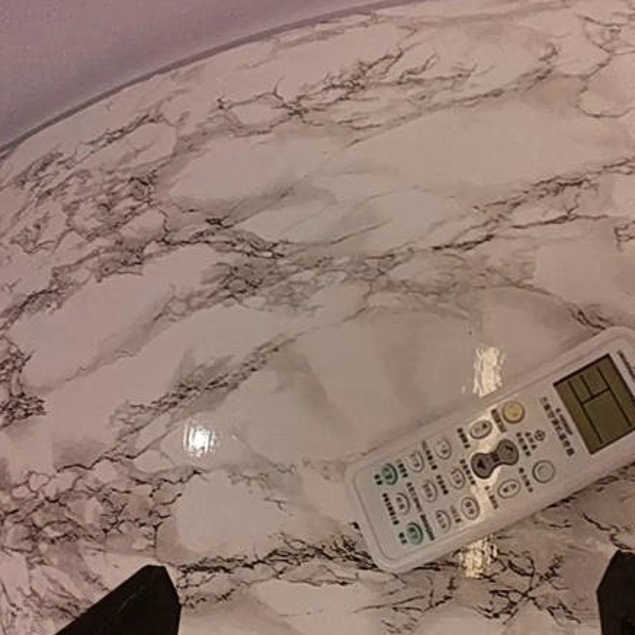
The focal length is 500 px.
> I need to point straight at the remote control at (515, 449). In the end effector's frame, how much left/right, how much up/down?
You'd move 4.8 cm to the right and 2.6 cm down.
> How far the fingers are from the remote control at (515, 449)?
I estimate 9.7 cm.
